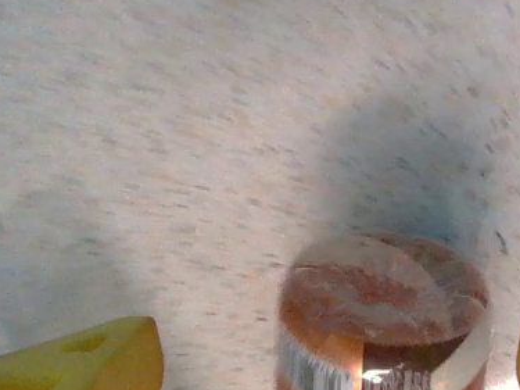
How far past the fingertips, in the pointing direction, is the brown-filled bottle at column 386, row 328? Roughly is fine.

26 mm or so.

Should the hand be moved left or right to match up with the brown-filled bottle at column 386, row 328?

Easy: right.

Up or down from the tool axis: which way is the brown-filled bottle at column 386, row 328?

Go down.

